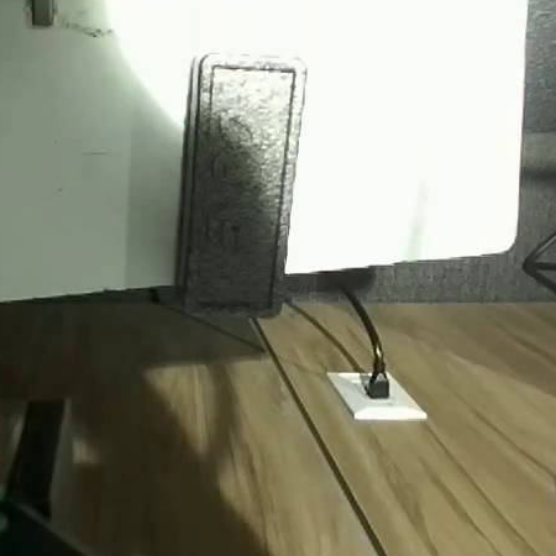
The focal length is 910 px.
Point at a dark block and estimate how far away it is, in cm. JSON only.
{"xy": [241, 187], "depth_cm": 44.8}
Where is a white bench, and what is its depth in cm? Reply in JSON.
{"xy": [24, 163], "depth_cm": 45.2}
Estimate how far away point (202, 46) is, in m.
0.435
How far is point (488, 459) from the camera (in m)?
0.946
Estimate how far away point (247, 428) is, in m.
1.026
